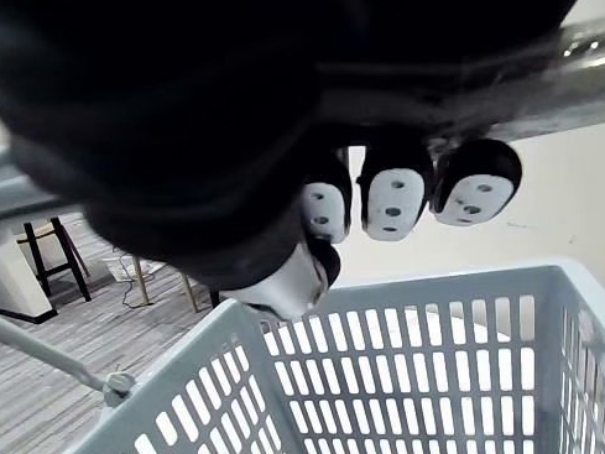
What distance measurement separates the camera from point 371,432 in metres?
0.311

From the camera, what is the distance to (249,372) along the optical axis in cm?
30.5

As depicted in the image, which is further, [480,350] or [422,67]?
[480,350]

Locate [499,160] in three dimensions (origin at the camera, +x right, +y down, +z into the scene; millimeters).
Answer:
(42, -14, 79)

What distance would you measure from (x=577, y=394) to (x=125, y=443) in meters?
0.256

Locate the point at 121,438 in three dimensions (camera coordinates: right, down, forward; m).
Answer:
(-0.103, 0.121, 0.211)

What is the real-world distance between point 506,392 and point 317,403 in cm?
15.5

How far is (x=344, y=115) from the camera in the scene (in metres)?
0.070

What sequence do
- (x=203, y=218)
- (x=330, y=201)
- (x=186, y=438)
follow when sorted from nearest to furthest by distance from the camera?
(x=203, y=218) < (x=330, y=201) < (x=186, y=438)

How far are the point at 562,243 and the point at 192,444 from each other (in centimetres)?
57.9

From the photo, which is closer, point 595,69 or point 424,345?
point 595,69

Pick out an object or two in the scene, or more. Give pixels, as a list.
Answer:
- mesh wall (428,356)

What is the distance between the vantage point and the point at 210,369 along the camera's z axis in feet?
0.886

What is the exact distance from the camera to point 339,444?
32.2 cm

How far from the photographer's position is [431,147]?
0.079 m

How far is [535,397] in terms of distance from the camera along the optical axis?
255 mm

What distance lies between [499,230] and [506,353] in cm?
38.7

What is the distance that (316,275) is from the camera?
101 mm
